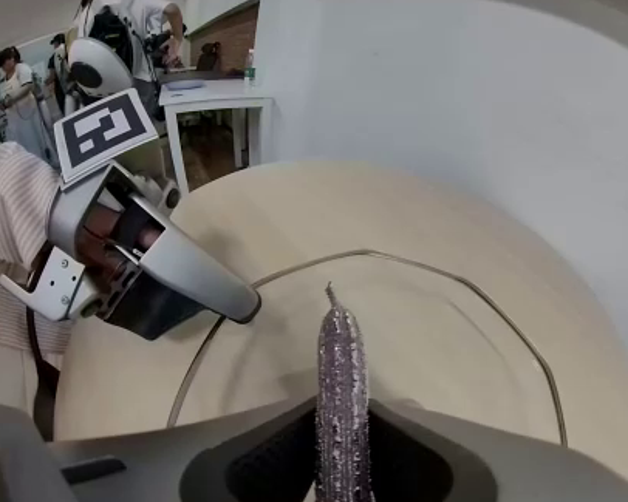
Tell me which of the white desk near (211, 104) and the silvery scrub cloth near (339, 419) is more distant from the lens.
Looks like the white desk.
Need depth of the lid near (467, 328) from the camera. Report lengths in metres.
The lid near (467, 328) sits about 0.255 metres away.
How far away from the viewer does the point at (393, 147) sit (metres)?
0.901 metres or so.
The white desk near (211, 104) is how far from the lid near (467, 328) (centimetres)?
141.2 centimetres
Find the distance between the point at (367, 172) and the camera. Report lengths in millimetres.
Close to 569 millimetres.
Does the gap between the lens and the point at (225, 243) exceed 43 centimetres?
Nope.
